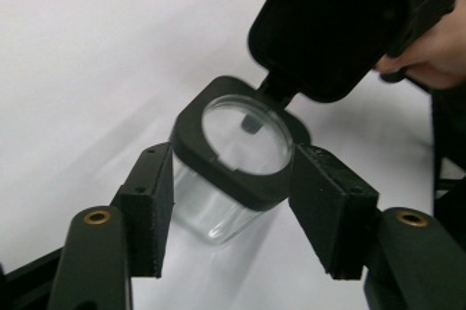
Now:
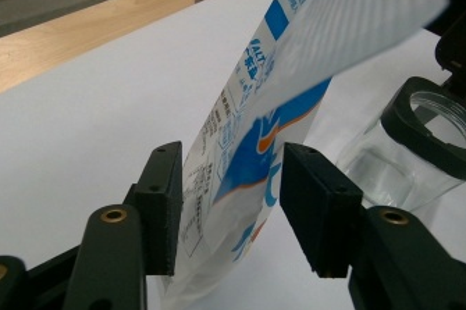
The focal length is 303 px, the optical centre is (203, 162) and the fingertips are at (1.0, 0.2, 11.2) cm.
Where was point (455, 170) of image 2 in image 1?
[250, 202]
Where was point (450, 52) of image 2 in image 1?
[263, 45]
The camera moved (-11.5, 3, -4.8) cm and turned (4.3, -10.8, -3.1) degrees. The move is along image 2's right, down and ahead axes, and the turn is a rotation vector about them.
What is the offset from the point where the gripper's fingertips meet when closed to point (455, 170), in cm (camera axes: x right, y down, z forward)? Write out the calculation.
Match in image 1: (250, 202)
Lens distortion: small
Without the rotation = (250, 202) rotated by (-4.3, 10.8, 3.1) degrees = (309, 232)
Parallax in x = 309 - 455 = -146 px
Pixels from centre = 309 - 203 = 106 px
Depth = (focal length · move right - pixels from centre · move ahead) / parallax = (303 · (-11.5) - 106 · (-4.8)) / (-146) = (-3484.5 - (-508.8)) / (-146) = -2975.7 / (-146) = 20.4 cm
Right of the camera ≈ 17.2 cm
Down from the camera ≈ 0.5 cm
Offset = (right, down, depth) - fingertips = (17.2, 0.5, 20.4) - (1.0, 0.2, 11.2) = (16.2, 0.3, 9.2) cm
Between the fingers? no
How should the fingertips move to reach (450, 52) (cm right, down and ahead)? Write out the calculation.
Match in image 1: (263, 45)
Lens distortion: small
Without the rotation = (263, 45) rotated by (-4.3, 10.8, 3.1) degrees = (329, 70)
Parallax in x = 329 - 450 = -121 px
Pixels from centre = 329 - 203 = 126 px
Depth = (focal length · move right - pixels from centre · move ahead) / parallax = (303 · (-11.5) - 126 · (-4.8)) / (-121) = (-3484.5 - (-604.8)) / (-121) = -2879.7 / (-121) = 23.8 cm
Right of the camera ≈ 19.6 cm
Down from the camera ≈ -8.8 cm
Offset = (right, down, depth) - fingertips = (19.6, -8.8, 23.8) - (1.0, 0.2, 11.2) = (18.6, -9.0, 12.6) cm
Between the fingers? no
